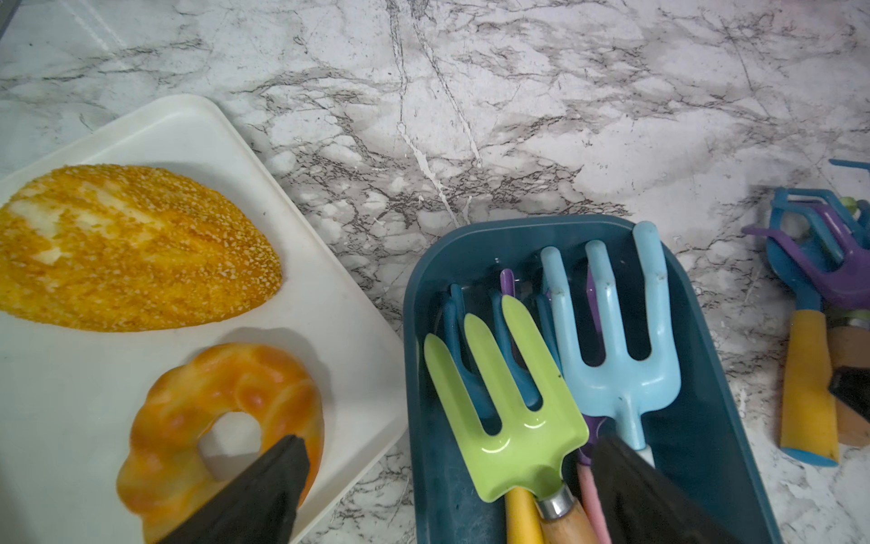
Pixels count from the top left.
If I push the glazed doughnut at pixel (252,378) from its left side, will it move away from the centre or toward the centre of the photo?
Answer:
toward the centre
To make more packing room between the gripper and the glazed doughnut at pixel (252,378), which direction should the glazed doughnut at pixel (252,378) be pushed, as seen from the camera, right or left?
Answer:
left
